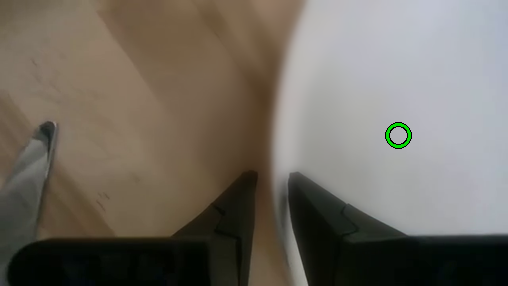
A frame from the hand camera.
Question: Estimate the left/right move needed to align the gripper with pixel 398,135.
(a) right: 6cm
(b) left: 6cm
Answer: a

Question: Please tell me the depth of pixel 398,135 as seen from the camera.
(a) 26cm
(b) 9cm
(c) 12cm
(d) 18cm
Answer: c

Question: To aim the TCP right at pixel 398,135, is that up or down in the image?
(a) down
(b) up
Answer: b

